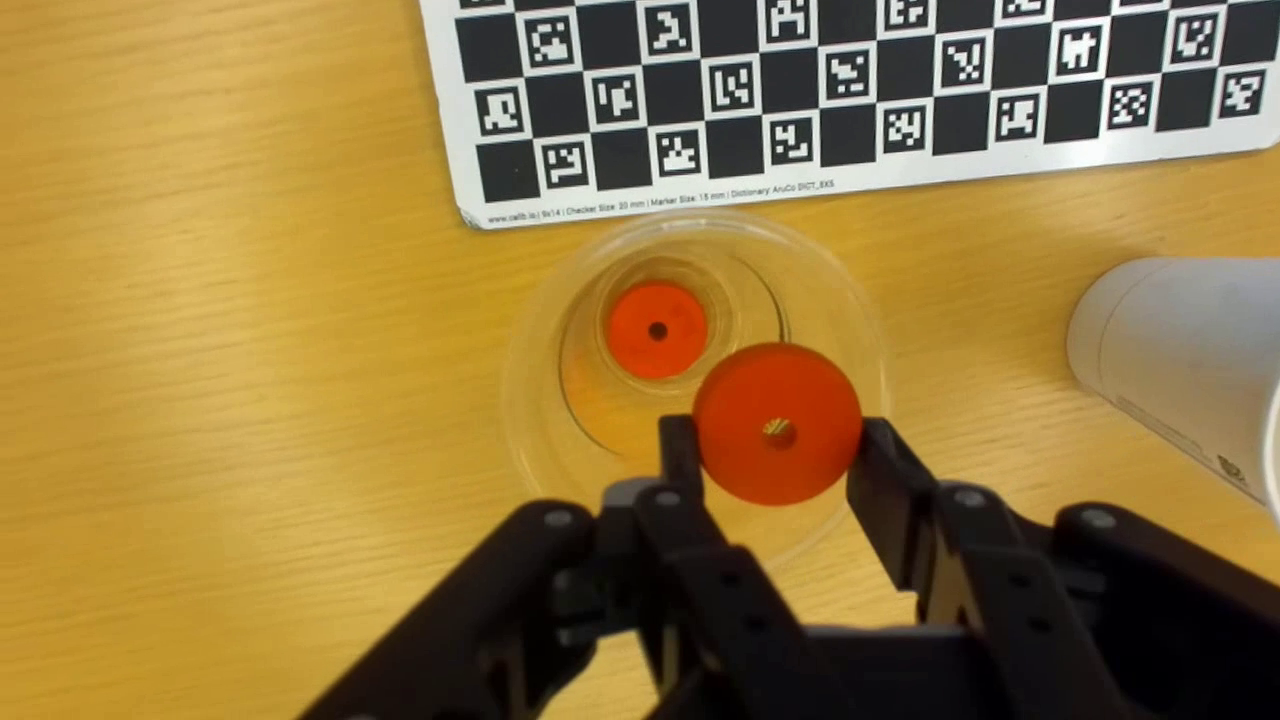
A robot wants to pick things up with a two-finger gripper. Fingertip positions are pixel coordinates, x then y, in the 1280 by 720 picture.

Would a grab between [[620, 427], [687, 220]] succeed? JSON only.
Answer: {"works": true}

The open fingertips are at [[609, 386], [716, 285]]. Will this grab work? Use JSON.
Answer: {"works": true}

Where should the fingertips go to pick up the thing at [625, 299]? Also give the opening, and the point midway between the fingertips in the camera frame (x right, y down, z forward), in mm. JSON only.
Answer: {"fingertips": [[571, 343], [731, 312]], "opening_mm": 62, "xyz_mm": [3, -14, 281]}

